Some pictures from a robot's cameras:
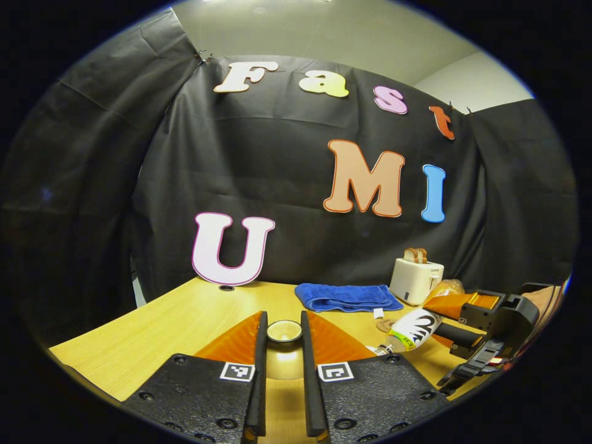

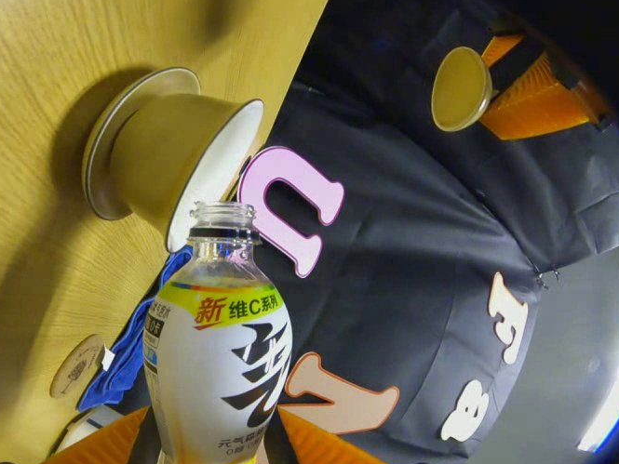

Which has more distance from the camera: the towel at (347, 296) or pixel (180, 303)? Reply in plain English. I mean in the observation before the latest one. The farther one is the towel at (347, 296).
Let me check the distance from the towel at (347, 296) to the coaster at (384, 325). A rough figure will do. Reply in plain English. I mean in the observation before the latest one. Approximately 180 millimeters.
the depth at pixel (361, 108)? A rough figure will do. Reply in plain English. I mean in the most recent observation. Estimated at 814 millimeters.
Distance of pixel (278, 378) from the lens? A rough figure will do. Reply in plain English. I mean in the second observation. The depth is 90 millimeters.
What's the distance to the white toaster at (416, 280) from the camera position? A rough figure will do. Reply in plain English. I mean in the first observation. That's 534 millimeters.
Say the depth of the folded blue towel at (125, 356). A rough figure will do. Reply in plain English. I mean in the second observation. Approximately 333 millimeters.
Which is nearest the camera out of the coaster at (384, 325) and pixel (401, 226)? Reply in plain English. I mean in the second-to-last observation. The nearer one is the coaster at (384, 325).
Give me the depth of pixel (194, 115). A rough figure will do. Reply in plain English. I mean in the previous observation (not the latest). I'd say 660 millimeters.
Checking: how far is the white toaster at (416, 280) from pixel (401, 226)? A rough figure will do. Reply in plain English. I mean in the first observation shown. About 276 millimeters apart.
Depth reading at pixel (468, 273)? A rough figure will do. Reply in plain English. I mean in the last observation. It's about 833 millimeters away.
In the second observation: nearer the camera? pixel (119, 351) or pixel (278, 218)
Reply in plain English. The nearer one is pixel (119, 351).
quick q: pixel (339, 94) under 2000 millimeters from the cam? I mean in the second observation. yep
